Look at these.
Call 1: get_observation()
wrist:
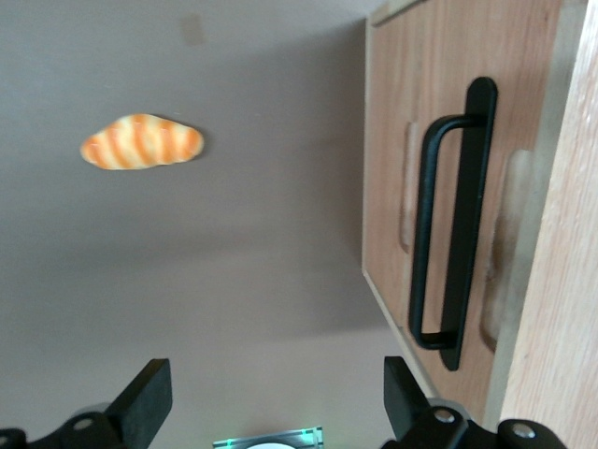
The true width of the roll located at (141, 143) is 6.2 cm.
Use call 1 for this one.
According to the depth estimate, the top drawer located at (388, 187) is 39.6 cm from the camera.
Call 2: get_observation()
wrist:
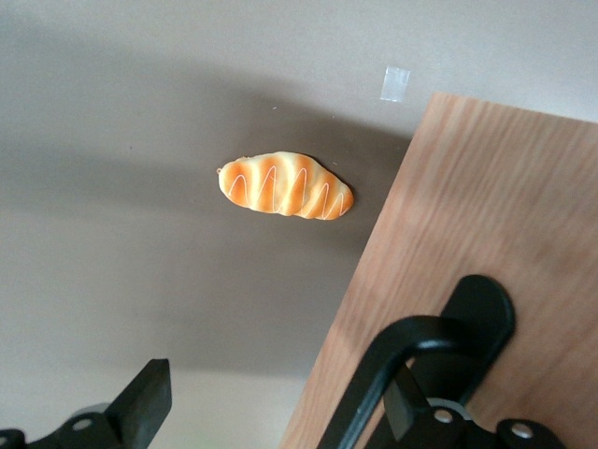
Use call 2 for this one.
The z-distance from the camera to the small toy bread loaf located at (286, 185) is 33.4 cm.
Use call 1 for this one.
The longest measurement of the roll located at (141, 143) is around 13.9 cm.
